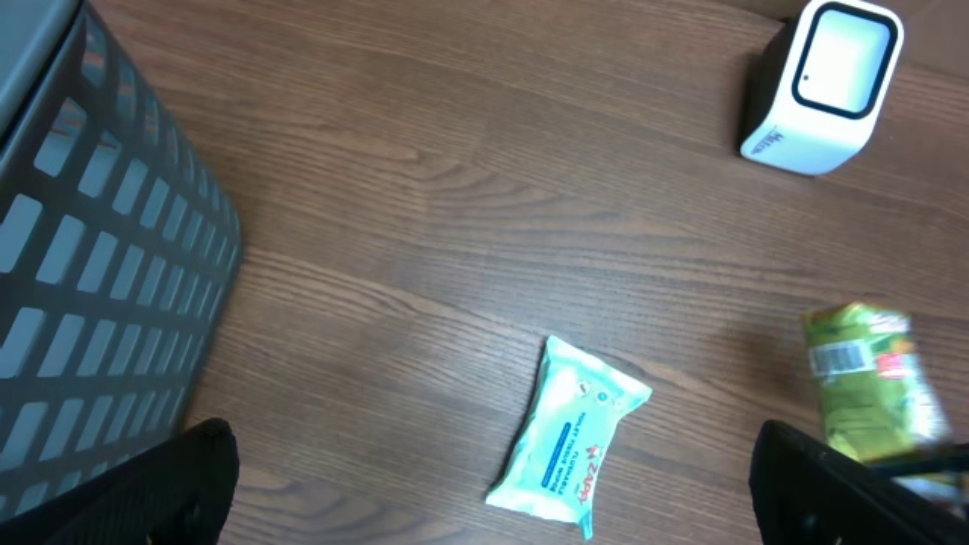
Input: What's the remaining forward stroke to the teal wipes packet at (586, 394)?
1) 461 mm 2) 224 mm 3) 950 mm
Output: 2) 224 mm
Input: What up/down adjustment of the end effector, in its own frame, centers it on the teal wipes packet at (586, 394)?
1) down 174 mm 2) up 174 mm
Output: 1) down 174 mm
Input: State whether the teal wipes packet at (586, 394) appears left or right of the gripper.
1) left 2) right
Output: 2) right
